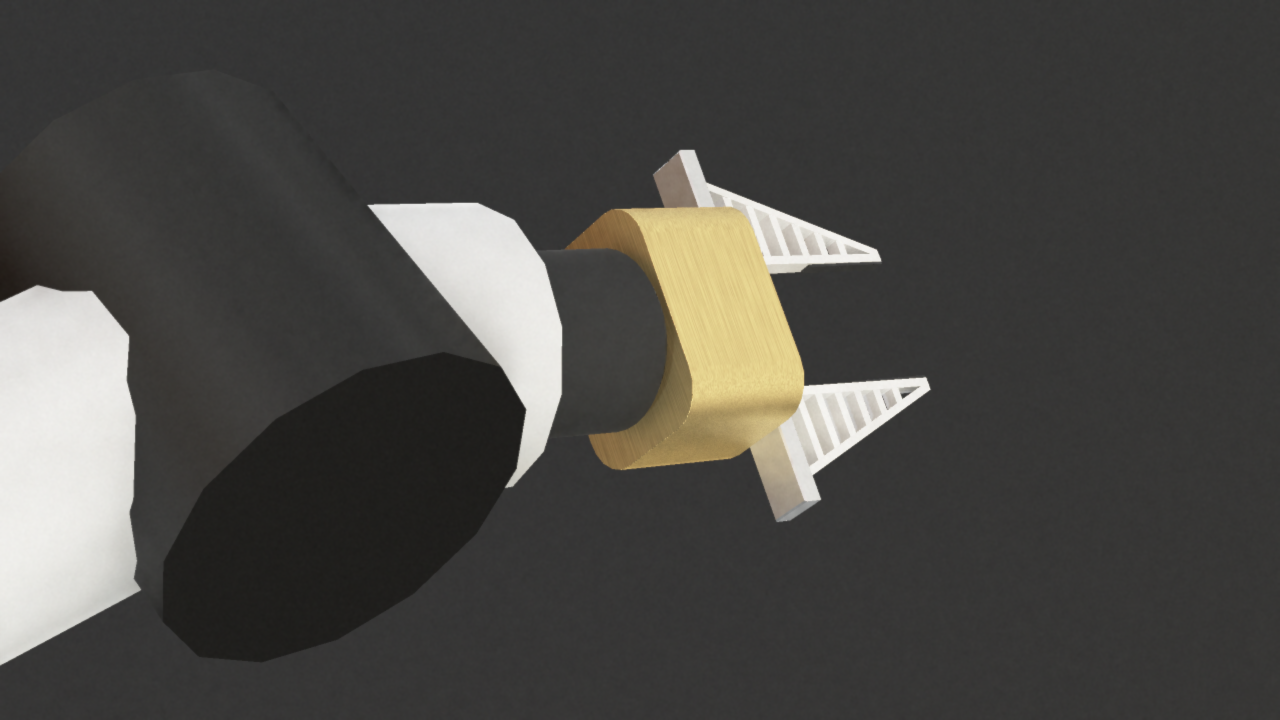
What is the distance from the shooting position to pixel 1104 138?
6.245ft

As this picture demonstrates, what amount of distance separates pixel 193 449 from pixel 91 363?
0.109 feet

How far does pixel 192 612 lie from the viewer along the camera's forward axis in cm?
57.1

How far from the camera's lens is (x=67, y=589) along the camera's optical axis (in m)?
0.558

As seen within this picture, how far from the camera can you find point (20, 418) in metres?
0.549

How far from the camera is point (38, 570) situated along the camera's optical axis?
0.551 m

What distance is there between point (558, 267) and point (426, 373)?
0.096 m

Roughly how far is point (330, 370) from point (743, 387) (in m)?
0.153

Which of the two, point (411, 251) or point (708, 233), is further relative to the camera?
point (708, 233)

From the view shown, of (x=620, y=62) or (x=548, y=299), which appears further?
(x=620, y=62)

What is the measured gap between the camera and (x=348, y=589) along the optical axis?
604mm

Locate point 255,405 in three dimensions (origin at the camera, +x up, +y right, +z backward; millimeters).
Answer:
(-10, -83, -543)

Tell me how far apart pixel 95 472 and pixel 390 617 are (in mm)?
1136

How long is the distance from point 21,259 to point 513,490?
1.156m

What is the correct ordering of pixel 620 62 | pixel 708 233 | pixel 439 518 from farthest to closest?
1. pixel 620 62
2. pixel 708 233
3. pixel 439 518

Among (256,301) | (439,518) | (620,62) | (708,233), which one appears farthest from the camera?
(620,62)

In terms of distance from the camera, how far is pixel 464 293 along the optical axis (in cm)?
60.9

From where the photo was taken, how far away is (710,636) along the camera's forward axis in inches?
65.42

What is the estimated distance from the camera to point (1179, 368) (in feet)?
5.827

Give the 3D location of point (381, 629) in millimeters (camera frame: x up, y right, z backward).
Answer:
(-179, -171, -1673)

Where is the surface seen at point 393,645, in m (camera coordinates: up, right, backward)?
(-0.188, -0.163, -1.666)

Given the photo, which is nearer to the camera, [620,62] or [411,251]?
[411,251]

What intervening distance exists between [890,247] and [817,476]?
0.685ft
